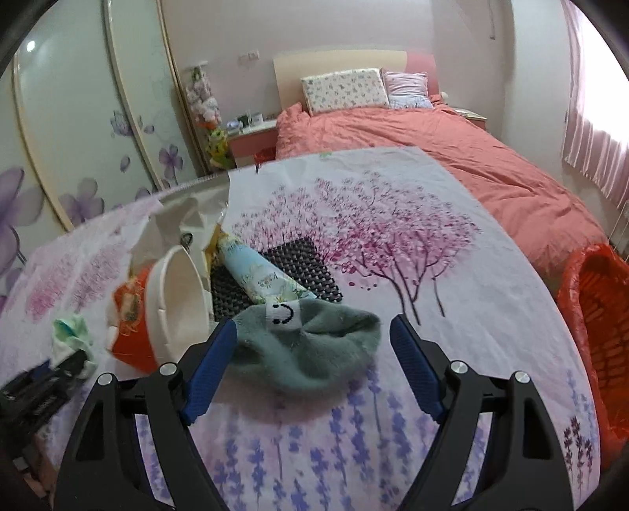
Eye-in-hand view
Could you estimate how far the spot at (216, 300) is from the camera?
It's 0.180 m away.
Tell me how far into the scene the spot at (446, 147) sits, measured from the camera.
0.994 m, roughly.
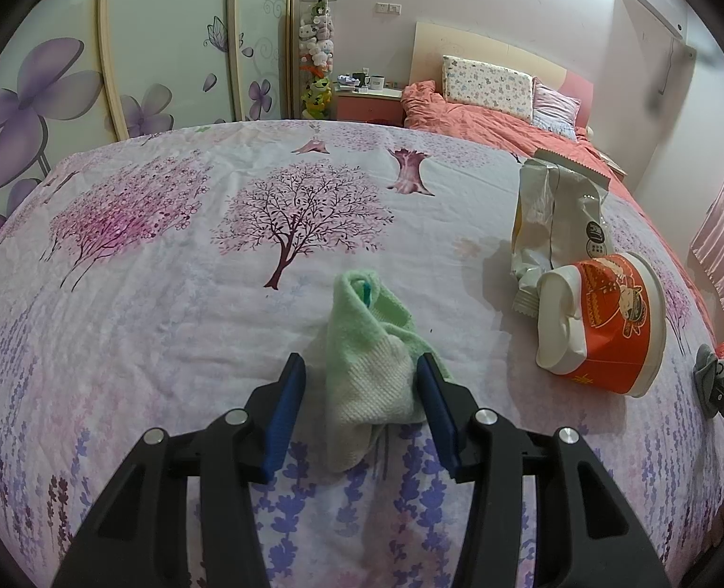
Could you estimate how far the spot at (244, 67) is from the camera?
It's 1.057 m away.
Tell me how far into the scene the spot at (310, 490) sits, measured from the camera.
0.092 m, roughly.
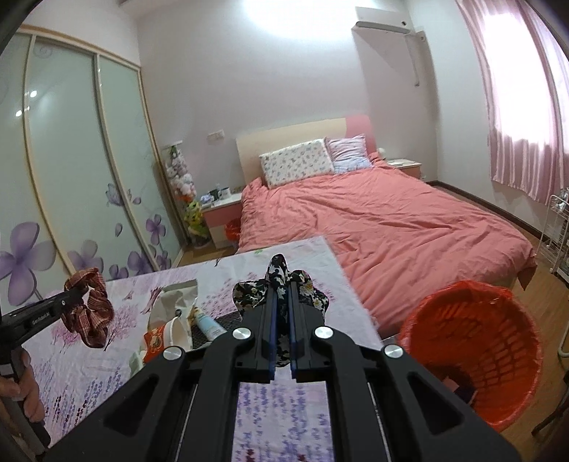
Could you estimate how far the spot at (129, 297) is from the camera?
It's 0.463 m away.
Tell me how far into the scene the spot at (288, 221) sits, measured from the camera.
1.318 m, roughly.
